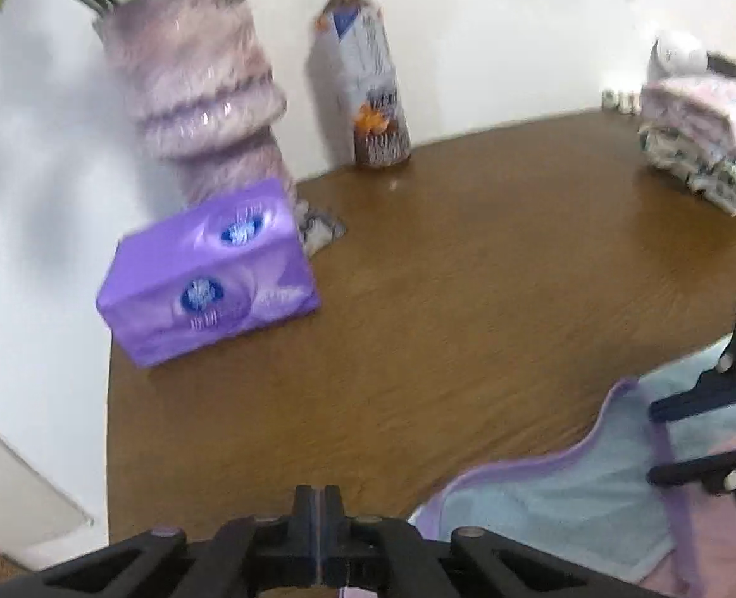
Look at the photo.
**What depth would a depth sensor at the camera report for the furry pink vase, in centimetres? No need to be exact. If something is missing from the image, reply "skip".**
I'd say 31 cm.

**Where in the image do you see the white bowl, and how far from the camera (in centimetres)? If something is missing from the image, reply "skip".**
skip

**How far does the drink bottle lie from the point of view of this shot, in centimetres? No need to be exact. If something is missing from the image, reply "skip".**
About 42 cm from the camera.

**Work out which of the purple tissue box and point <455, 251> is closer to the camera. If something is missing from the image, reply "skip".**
I'd say the purple tissue box.

